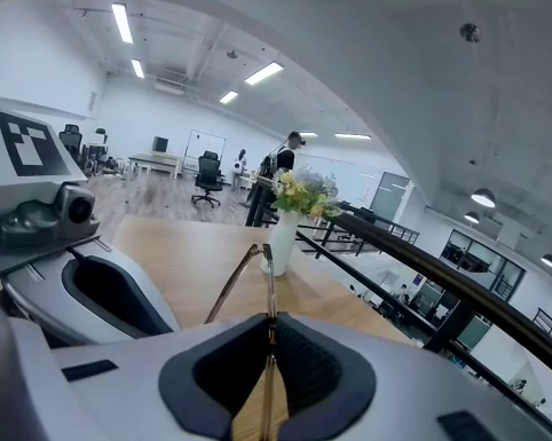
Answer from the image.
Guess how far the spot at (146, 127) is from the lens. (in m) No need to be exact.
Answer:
The spot at (146, 127) lies at roughly 4.3 metres from the camera.
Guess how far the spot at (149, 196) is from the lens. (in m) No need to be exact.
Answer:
The spot at (149, 196) lies at roughly 3.1 metres from the camera.
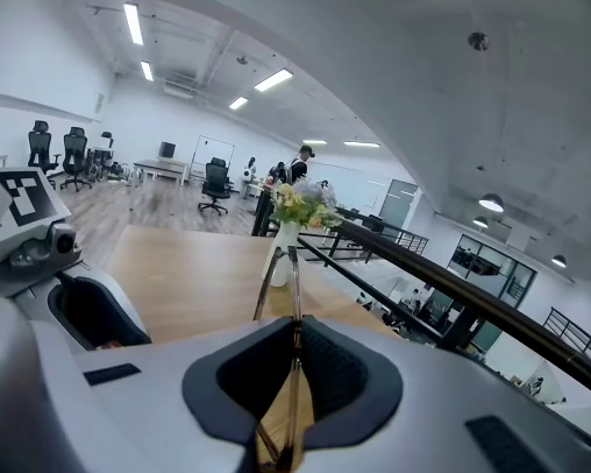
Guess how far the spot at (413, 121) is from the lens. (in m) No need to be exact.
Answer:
The spot at (413, 121) lies at roughly 2.0 metres from the camera.
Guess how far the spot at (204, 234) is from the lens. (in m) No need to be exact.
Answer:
The spot at (204, 234) lies at roughly 0.8 metres from the camera.
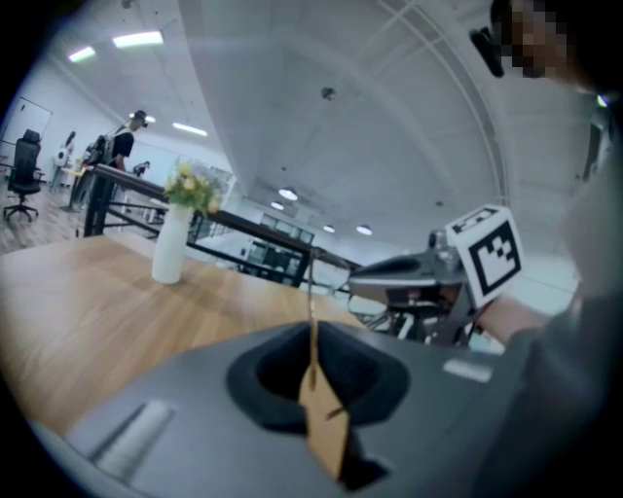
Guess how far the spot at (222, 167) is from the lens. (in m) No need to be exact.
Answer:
The spot at (222, 167) lies at roughly 4.0 metres from the camera.
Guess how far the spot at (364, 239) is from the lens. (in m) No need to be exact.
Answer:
The spot at (364, 239) lies at roughly 6.5 metres from the camera.
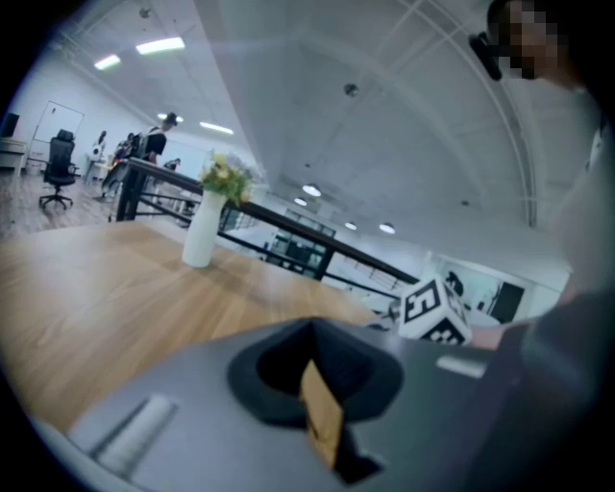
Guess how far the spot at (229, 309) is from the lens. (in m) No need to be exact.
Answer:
The spot at (229, 309) lies at roughly 0.3 metres from the camera.
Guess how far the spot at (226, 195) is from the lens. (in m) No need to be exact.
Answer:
The spot at (226, 195) lies at roughly 0.4 metres from the camera.
